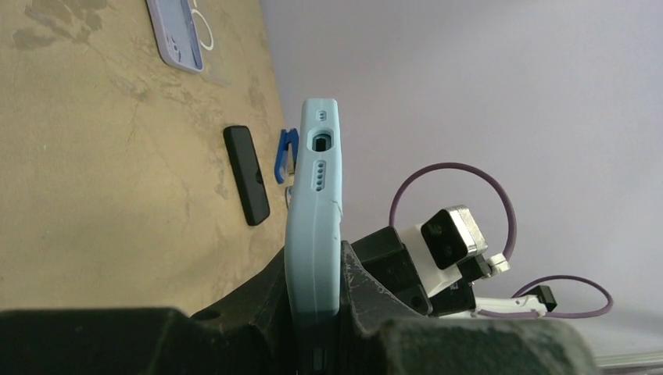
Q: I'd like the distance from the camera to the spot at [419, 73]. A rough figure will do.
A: roughly 747 mm
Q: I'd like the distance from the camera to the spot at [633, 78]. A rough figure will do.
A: roughly 674 mm
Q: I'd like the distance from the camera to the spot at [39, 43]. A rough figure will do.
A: roughly 232 mm
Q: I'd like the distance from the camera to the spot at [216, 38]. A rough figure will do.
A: roughly 510 mm
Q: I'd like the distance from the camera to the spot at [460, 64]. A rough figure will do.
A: roughly 730 mm
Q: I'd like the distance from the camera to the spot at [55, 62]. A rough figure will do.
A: roughly 241 mm
